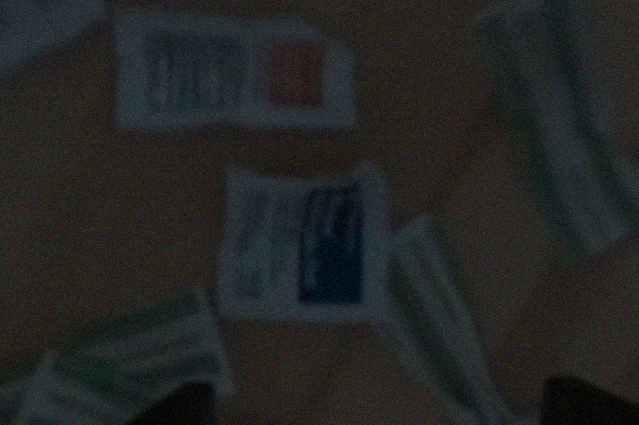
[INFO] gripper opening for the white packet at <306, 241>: 5 centimeters
